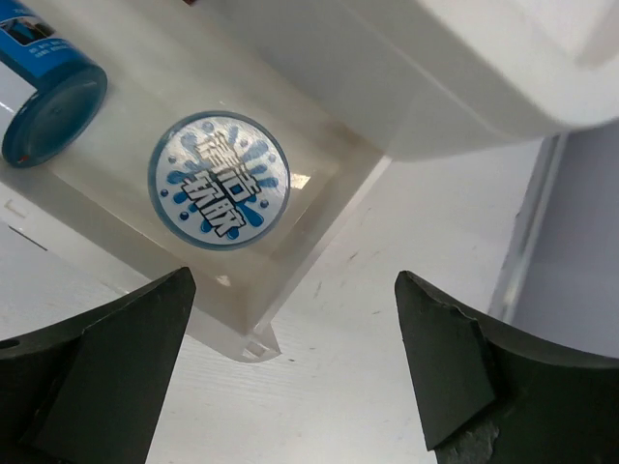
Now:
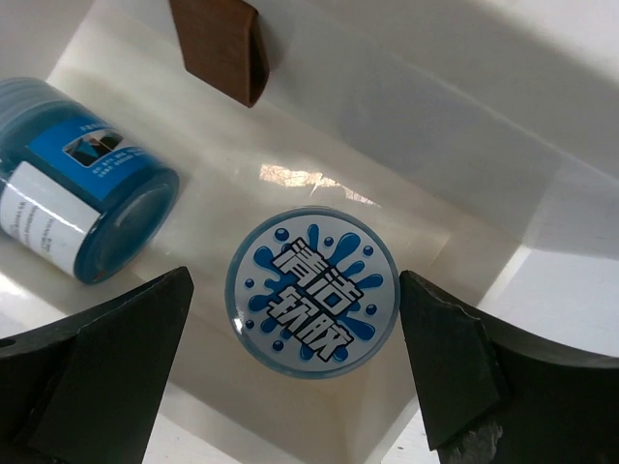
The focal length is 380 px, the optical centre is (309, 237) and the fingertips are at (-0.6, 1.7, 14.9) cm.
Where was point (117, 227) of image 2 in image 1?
[47, 113]
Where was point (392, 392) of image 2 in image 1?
[275, 278]
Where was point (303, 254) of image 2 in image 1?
[221, 148]
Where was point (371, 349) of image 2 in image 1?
[258, 235]
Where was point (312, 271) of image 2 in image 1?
[225, 163]
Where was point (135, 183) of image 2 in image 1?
[68, 71]
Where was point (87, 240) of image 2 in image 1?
[16, 120]
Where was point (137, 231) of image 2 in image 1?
[66, 123]
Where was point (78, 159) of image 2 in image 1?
[14, 37]
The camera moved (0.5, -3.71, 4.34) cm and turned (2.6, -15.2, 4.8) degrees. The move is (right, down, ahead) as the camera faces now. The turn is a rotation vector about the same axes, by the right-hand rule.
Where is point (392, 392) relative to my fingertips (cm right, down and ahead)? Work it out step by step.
Same point in image 1: (275, 278)
Lens distortion: small
Corrected for the turn = (275, 278) rotated by (-2.6, 15.2, -4.8) degrees = (381, 295)
Shift in y = 295 - 392 = -97 px
Pixels from centre = 295 - 237 = 58 px
Depth = (focal length * move down - pixels from centre * move ahead) / shift = (380 * (-3.71) - 58 * 4.34) / (-97) = (-1409.8 - 251.72) / (-97) = -1661.52 / (-97) = 17.1 cm
Right of the camera = (x - centre x) * depth / focal length = (392 - 309) * 17.1 / 380 = 3.7 cm
Down from the camera = (y - centre y) * depth / focal length = (392 - 237) * 17.1 / 380 = 7.0 cm
Offset = (right, down, depth) - fingertips = (3.7, 7.0, 17.1) - (-0.6, 1.7, 14.9) = (4.3, 5.3, 2.2) cm
Would closing now pinch that exact spot? no
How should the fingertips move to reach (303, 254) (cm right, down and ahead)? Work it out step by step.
Same point in image 1: (221, 148)
Lens distortion: small
Corrected for the turn = (221, 148) rotated by (-2.6, 15.2, -4.8) degrees = (317, 171)
Shift in y = 171 - 254 = -83 px
Pixels from centre = 171 - 237 = -66 px
Depth = (focal length * move down - pixels from centre * move ahead) / shift = (380 * (-3.71) - (-66) * 4.34) / (-83) = (-1409.8 - (-286.44)) / (-83) = -1123.36 / (-83) = 13.5 cm
Right of the camera = (x - centre x) * depth / focal length = (303 - 309) * 13.5 / 380 = -0.2 cm
Down from the camera = (y - centre y) * depth / focal length = (254 - 237) * 13.5 / 380 = 0.6 cm
Offset = (right, down, depth) - fingertips = (-0.2, 0.6, 13.5) - (-0.6, 1.7, 14.9) = (0.4, -1.1, -1.4) cm
Would closing now pinch that exact spot? maybe
